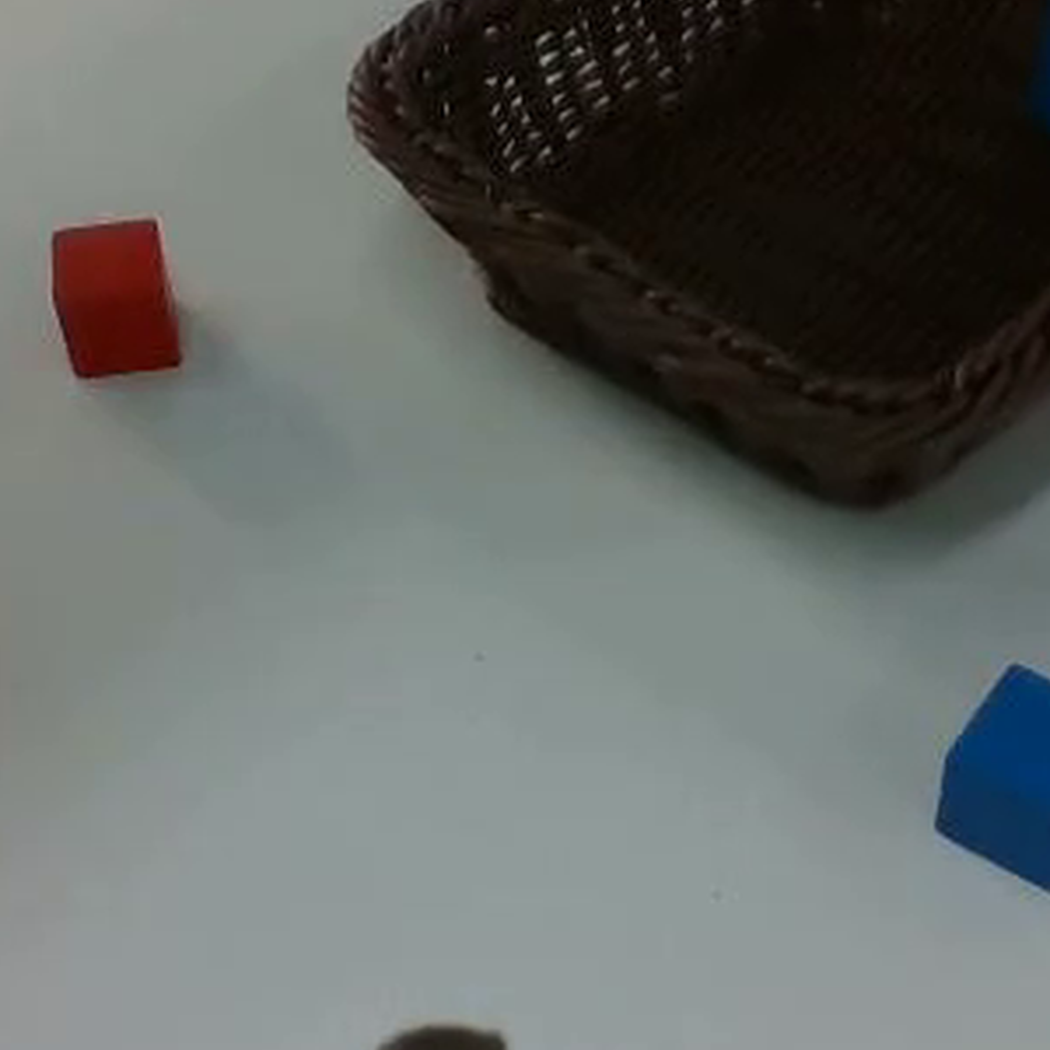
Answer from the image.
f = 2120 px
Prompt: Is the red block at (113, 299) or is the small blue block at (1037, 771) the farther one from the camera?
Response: The red block

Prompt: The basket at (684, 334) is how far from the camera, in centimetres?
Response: 49.2 cm

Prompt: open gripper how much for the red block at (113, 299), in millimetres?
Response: 31 mm

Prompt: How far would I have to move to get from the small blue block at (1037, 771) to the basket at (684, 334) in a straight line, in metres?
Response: 0.128 m

